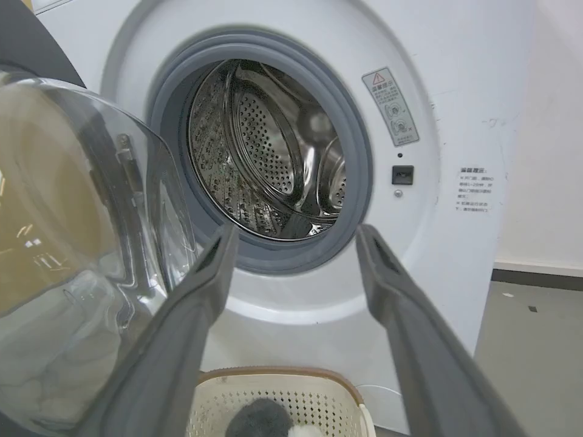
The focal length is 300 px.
> Which sits further from the lens, the steel drum at (x=268, y=151) or the point at (x=284, y=17)?
The steel drum at (x=268, y=151)
> Of the point at (x=275, y=129) and the point at (x=571, y=419), which has the smaller depth?
The point at (x=571, y=419)
> What distance separates the grey gasket at (x=356, y=182) from the camera? Roughly is fine. Say it as you would aloud.
Thirty-five centimetres
